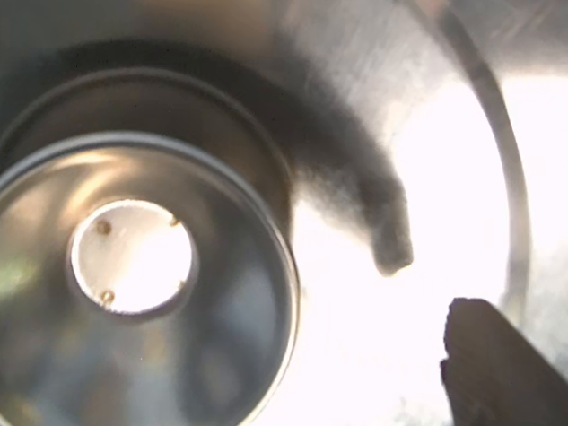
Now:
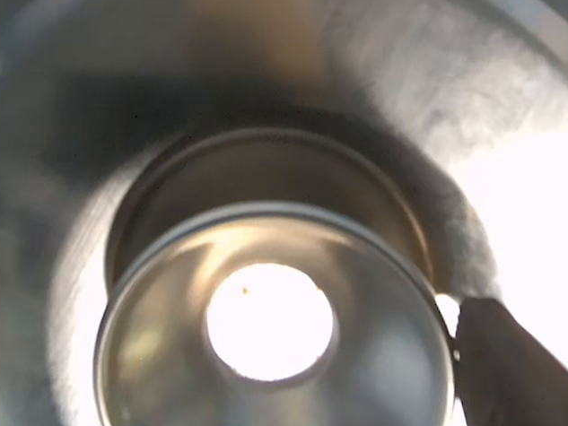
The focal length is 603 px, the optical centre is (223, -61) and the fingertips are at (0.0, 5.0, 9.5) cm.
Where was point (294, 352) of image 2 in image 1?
[155, 285]
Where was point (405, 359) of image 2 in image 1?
[259, 289]
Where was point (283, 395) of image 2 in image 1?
[144, 326]
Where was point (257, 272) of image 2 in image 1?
[121, 209]
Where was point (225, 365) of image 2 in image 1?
[89, 299]
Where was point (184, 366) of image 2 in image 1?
[47, 300]
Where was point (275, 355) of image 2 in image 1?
[137, 289]
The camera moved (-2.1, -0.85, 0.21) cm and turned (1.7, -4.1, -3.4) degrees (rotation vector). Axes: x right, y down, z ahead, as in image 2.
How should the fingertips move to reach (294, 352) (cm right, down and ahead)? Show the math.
In image 1: (155, 285)
Lens distortion: small
Without the rotation = (155, 285) rotated by (-1.7, 4.1, 3.4) degrees = (176, 303)
Shift in x = 176 - 294 = -118 px
Pixels from centre = 176 - 223 = -47 px
Depth = (focal length * move right - pixels from centre * move ahead) / shift = (603 * (-2.1) - (-47) * 0.21) / (-118) = (-1266.3 - (-9.87)) / (-118) = -1256.43 / (-118) = 10.6 cm
Right of the camera ≈ 1.3 cm
Down from the camera ≈ 6.8 cm
Offset = (right, down, depth) - fingertips = (1.3, 6.8, 10.6) - (0.0, 5.0, 9.5) = (1.3, 1.8, 1.1) cm
Would closing now pinch that exact spot? no
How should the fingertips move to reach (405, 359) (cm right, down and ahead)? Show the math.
In image 1: (259, 289)
Lens distortion: small
Without the rotation = (259, 289) rotated by (-1.7, 4.1, 3.4) degrees = (282, 318)
Shift in x = 282 - 405 = -123 px
Pixels from centre = 282 - 223 = 59 px
Depth = (focal length * move right - pixels from centre * move ahead) / shift = (603 * (-2.1) - 59 * 0.21) / (-123) = (-1266.3 - 12.39) / (-123) = -1278.69 / (-123) = 10.4 cm
Right of the camera ≈ 3.1 cm
Down from the camera ≈ 6.8 cm
Offset = (right, down, depth) - fingertips = (3.1, 6.8, 10.4) - (0.0, 5.0, 9.5) = (3.1, 1.8, 0.9) cm
Would closing now pinch that exact spot? no
